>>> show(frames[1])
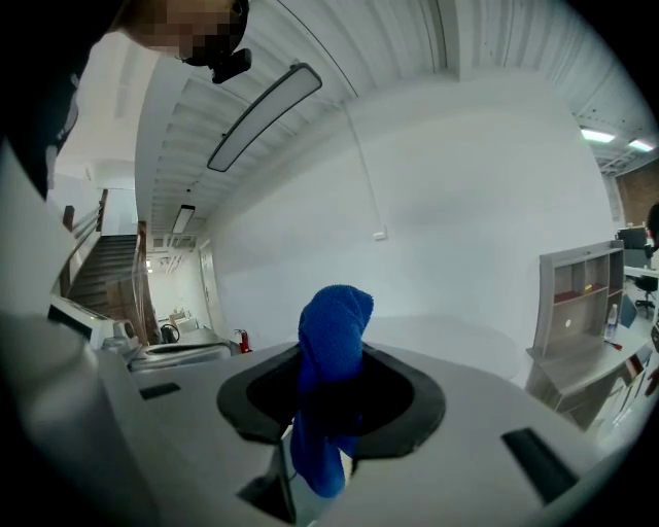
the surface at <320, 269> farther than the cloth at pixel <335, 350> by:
1.2 m
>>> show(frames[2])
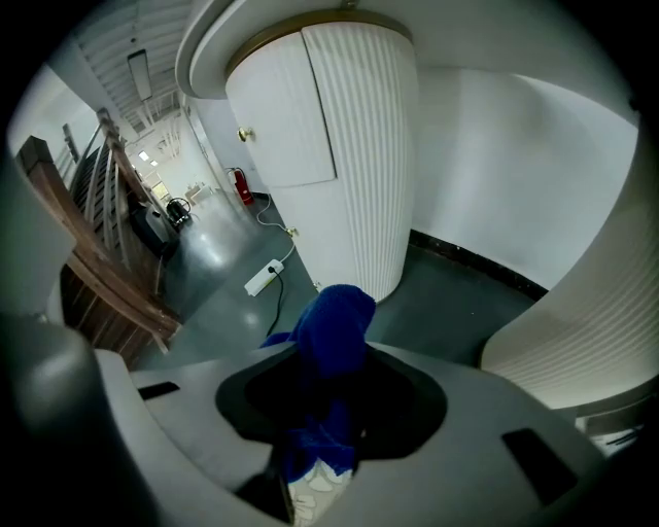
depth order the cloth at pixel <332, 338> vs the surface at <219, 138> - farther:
the surface at <219, 138>
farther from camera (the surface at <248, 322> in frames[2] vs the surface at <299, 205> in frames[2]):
the surface at <248, 322> in frames[2]
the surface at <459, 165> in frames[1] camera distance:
0.7 m
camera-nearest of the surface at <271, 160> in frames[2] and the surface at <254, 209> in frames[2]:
the surface at <271, 160> in frames[2]
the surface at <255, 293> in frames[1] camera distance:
1.9 m
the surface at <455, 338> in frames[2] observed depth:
0.4 m
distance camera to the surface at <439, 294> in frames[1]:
0.8 m
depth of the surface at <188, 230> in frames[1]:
2.6 m
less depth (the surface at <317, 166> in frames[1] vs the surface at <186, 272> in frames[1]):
the surface at <317, 166> in frames[1]
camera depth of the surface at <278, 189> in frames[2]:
0.3 m
